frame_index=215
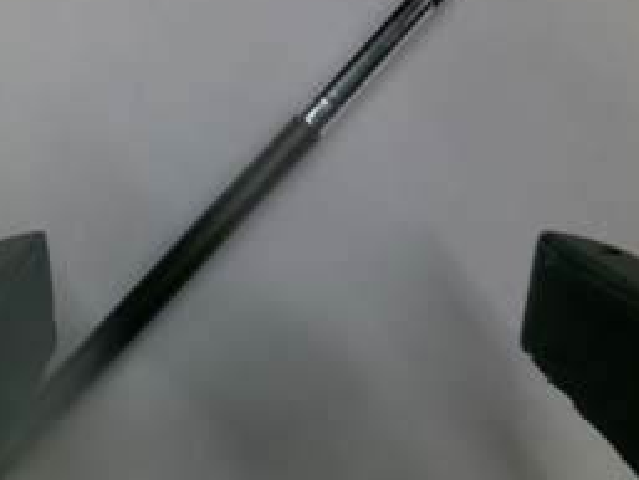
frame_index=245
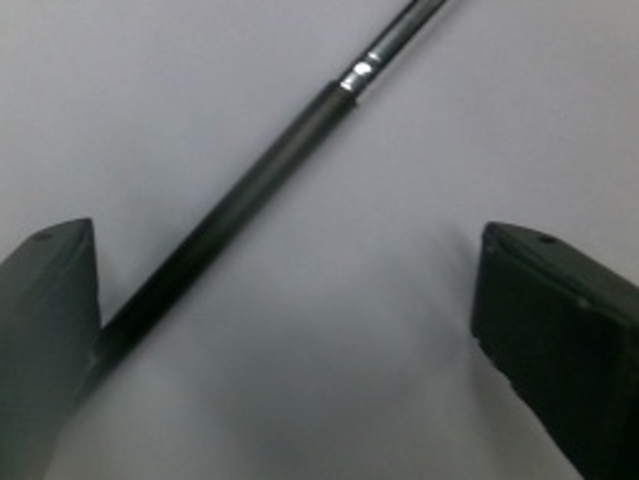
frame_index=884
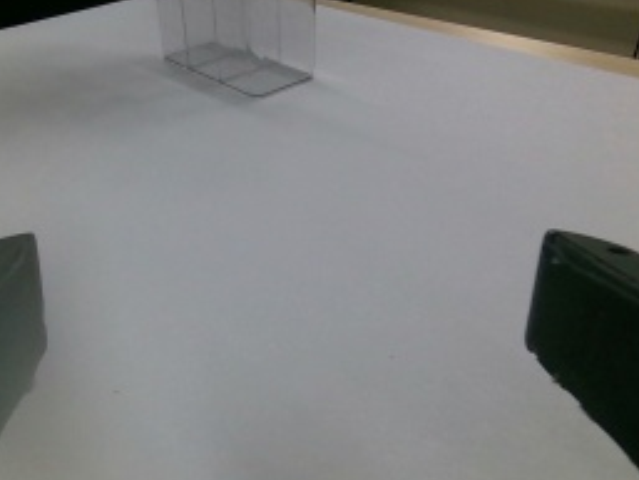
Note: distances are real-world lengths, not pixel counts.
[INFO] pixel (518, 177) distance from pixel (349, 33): 9.8 in
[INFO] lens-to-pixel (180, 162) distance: 11.7 in
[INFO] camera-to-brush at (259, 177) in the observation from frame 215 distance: 4.6 in
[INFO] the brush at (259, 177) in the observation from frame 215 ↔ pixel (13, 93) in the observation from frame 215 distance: 2.3 in
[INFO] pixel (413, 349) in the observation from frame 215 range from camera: 4.7 in
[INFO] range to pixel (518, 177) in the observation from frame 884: 11.3 in
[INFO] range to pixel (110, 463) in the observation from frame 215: 4.3 in
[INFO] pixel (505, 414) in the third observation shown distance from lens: 6.9 in
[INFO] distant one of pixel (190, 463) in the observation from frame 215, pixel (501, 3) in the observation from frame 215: pixel (501, 3) in the observation from frame 215
